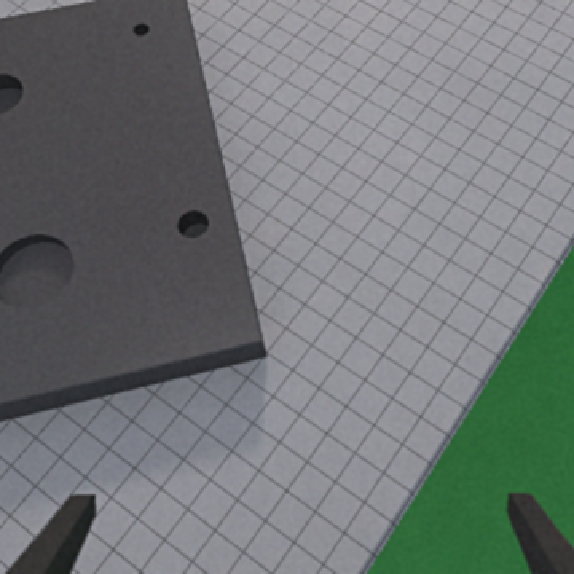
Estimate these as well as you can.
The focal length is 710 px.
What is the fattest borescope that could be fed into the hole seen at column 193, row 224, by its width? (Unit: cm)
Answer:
1 cm
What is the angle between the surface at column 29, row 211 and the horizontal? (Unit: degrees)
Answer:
0 degrees
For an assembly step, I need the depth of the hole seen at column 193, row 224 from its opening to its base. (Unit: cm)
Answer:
1 cm
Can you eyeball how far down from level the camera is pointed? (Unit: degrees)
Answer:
64 degrees
